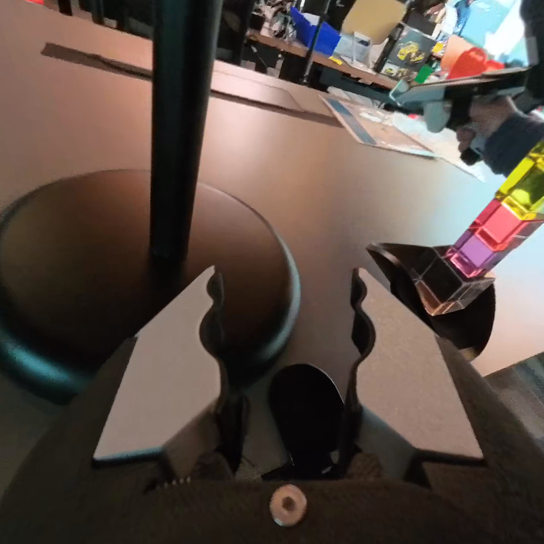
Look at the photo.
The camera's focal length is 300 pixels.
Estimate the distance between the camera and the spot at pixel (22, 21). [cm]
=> 51.3
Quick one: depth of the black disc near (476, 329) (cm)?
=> 22.3
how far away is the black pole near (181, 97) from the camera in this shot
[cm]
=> 16.6
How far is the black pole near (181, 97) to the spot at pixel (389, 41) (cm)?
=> 242.5
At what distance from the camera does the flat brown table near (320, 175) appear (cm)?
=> 50.5
